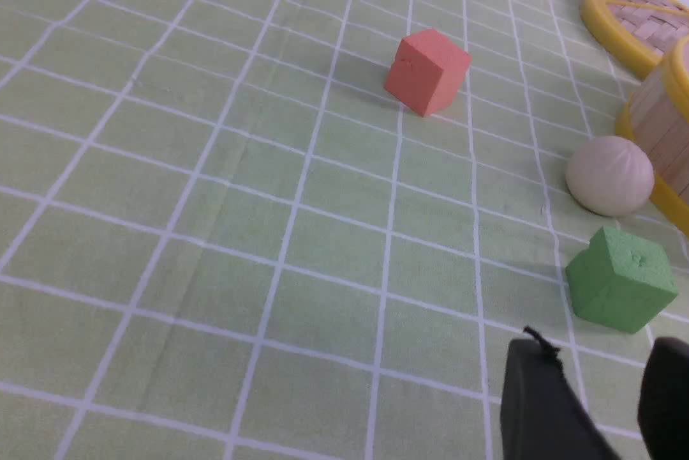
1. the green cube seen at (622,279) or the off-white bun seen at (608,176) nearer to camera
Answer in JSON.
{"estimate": "green cube"}
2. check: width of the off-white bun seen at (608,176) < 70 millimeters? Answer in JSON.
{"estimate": true}
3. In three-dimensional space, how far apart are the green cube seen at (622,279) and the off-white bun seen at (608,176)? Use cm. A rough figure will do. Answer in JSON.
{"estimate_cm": 9}
